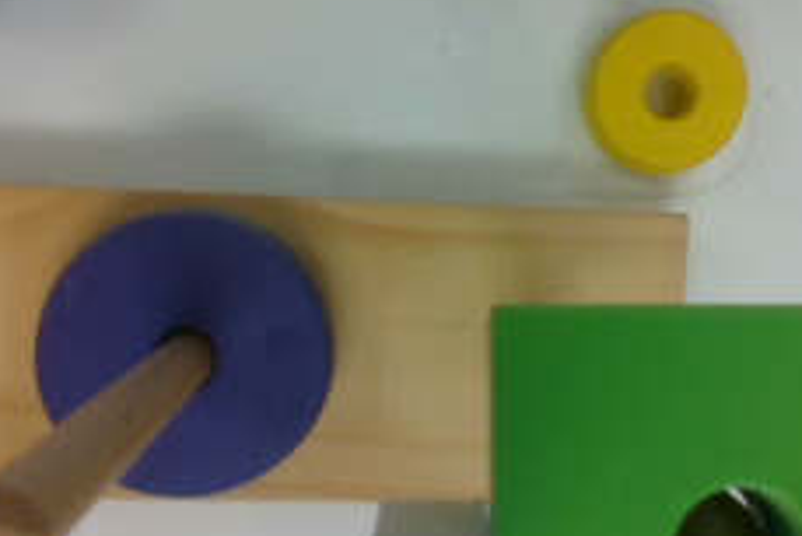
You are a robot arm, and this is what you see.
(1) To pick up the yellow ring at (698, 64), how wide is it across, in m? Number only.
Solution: 0.045
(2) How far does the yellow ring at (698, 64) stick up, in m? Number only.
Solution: 0.017
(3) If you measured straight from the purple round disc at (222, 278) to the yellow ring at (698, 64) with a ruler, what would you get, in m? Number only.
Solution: 0.147
